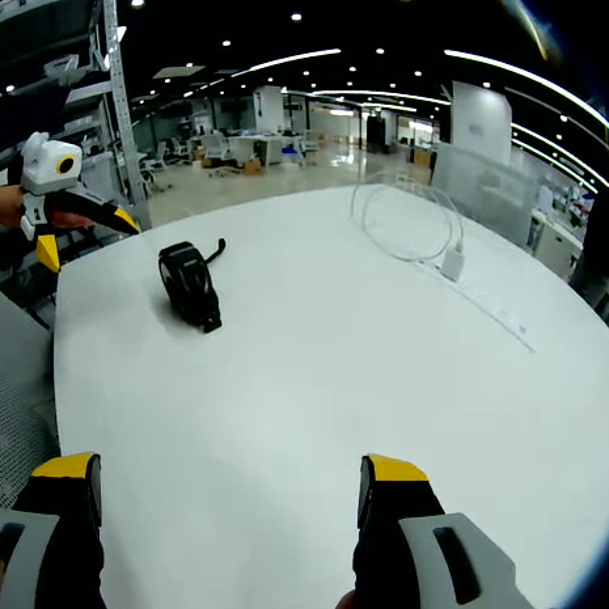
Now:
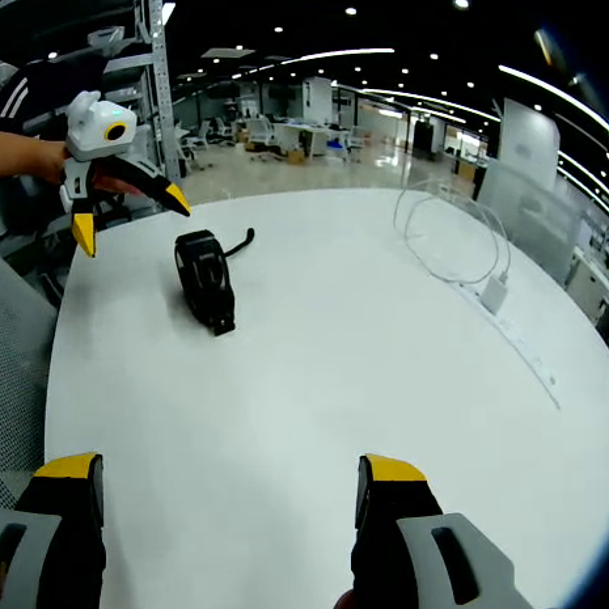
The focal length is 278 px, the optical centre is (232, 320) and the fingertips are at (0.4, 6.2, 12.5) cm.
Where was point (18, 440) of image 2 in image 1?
[31, 458]
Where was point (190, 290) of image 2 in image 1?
[177, 295]
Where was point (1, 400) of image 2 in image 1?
[10, 419]
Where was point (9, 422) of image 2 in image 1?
[19, 440]
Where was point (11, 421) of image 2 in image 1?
[20, 439]
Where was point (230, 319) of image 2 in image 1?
[217, 317]
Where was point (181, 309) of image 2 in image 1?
[169, 314]
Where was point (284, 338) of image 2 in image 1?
[266, 329]
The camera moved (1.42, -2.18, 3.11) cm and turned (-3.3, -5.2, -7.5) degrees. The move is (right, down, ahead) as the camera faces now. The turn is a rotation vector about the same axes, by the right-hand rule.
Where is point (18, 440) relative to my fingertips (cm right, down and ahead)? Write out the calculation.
Same point in image 1: (31, 458)
Lens distortion: too large to triangulate
Depth ≈ 19.6 cm
Right of the camera ≈ -21.2 cm
Down from the camera ≈ 11.9 cm
Offset = (right, down, depth) − fingertips = (-21.2, 11.9, 19.6) − (0.4, 6.2, 12.5) = (-21.6, 5.7, 7.1) cm
Between the fingers? no
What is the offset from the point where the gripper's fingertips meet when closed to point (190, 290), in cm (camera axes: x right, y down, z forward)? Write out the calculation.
Same point in image 1: (177, 295)
Lens distortion: small
Without the rotation = (177, 295) rotated by (3.3, 5.2, 7.5) degrees = (207, 274)
Shift in x = 207 − 190 = 17 px
Pixels from centre = 207 − 232 = -25 px
Depth = (focal length × move right − pixels from centre × move ahead) ÷ shift = (278 × 1.42 − (-25) × 3.11) ÷ 17 = (394.76 − (-77.75)) ÷ 17 = 472.51 ÷ 17 = 27.8 cm
Right of the camera = (x − centre x) × depth ÷ focal length = (190 − 232) × 27.8 ÷ 278 = -4.2 cm
Down from the camera = (y − centre y) × depth ÷ focal length = (290 − 320) × 27.8 ÷ 278 = -3.0 cm
Offset = (right, down, depth) − fingertips = (-4.2, -3.0, 27.8) − (0.4, 6.2, 12.5) = (-4.6, -9.2, 15.3) cm
Between the fingers? no
